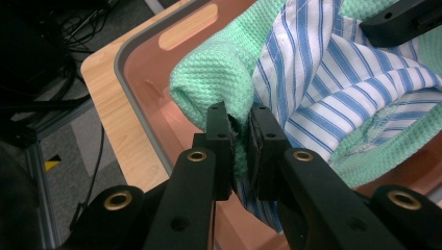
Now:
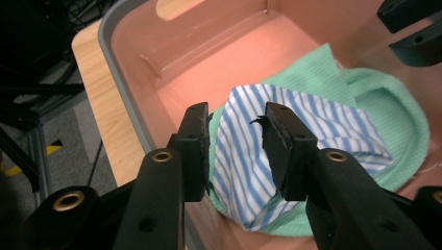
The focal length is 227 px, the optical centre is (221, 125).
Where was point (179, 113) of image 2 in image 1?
[180, 126]
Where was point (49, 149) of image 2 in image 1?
[47, 165]
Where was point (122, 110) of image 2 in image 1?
[130, 126]
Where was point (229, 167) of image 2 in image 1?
hidden
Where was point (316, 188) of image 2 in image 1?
on the gripper
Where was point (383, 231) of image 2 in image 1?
on the gripper
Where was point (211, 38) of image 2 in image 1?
hidden
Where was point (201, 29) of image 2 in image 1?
hidden
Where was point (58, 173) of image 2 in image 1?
[58, 188]
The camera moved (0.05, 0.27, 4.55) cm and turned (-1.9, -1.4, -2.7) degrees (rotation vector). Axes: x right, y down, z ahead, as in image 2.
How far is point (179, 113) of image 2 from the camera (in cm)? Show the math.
Match in image 1: (180, 126)
Lens distortion: small
Corrected for the turn = (180, 126) rotated by (1.9, 1.4, 2.7) degrees = (186, 117)
Parallax in x = 186 - 179 = 7 px, too small to triangulate
Estimated depth ≈ 23.8 cm
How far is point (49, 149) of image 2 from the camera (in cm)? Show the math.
Match in image 1: (47, 165)
Lens distortion: small
Corrected for the turn = (47, 165) rotated by (1.9, 1.4, 2.7) degrees = (55, 149)
Parallax in x = 55 - 49 = 6 px, too small to triangulate
Estimated depth ≈ 118.8 cm
